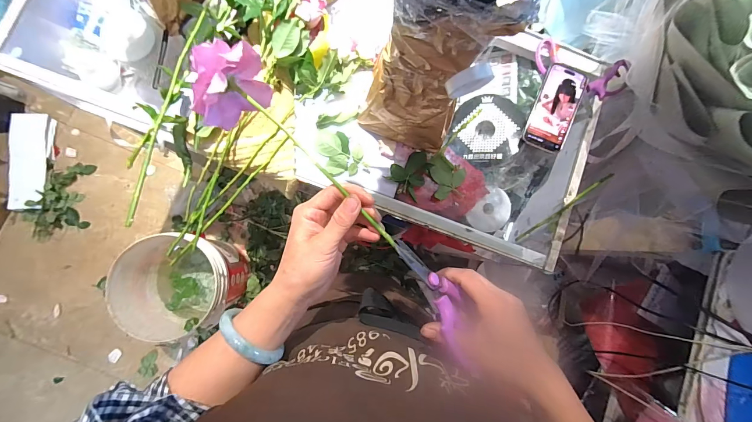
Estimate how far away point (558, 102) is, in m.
0.565
